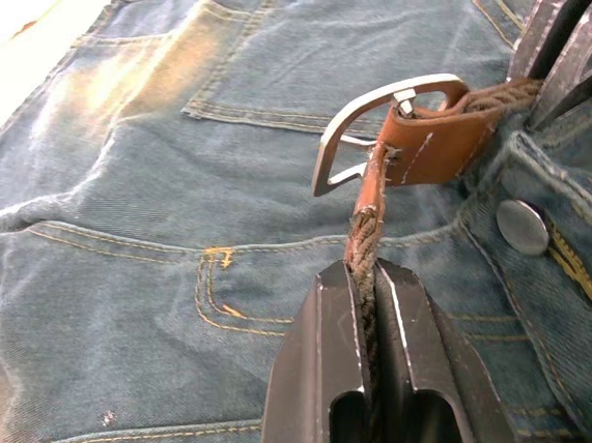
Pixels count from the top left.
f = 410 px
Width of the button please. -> 1.9 cm.
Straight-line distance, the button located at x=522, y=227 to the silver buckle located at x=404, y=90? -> 4.9 cm.
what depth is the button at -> 11.2 cm.
